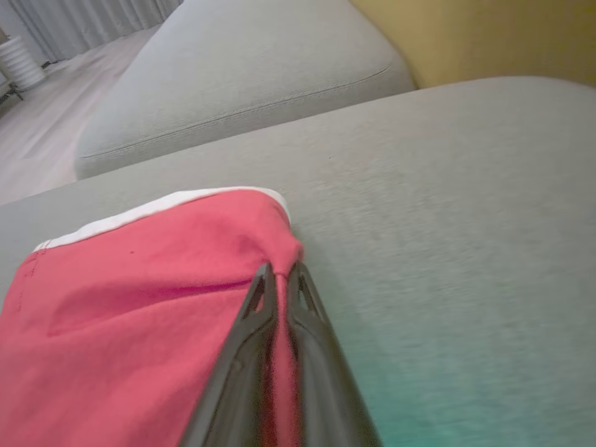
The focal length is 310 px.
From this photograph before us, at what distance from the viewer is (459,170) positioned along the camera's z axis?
20.4cm

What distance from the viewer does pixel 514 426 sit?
0.106 metres

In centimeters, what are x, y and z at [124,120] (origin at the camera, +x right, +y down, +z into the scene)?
(-27.0, -16.1, 47.0)

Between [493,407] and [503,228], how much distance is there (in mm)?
93

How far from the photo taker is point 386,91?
1.467 feet

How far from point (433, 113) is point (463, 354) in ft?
0.673

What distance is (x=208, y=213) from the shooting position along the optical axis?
6.61 inches

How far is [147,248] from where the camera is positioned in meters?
0.163

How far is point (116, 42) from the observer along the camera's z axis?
9.633 feet

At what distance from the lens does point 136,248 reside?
16.4 centimetres

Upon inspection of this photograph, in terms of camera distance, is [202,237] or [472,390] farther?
[202,237]

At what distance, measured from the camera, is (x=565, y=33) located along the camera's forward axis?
1.162 ft

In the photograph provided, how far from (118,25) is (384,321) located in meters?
3.901

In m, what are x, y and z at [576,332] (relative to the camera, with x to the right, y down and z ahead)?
(0.114, 0.044, 0.125)

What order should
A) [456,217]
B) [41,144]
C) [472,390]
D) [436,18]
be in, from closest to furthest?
1. [472,390]
2. [456,217]
3. [436,18]
4. [41,144]

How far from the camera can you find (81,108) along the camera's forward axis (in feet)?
5.781

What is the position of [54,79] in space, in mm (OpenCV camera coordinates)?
(-2091, -1247, 2532)

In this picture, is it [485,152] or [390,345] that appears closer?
[390,345]

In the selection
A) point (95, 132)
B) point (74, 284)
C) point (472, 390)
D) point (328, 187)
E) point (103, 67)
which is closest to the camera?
point (472, 390)

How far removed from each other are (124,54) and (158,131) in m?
2.664

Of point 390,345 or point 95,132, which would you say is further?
point 95,132

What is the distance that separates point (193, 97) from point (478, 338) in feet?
1.545

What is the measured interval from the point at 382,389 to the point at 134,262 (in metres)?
0.133
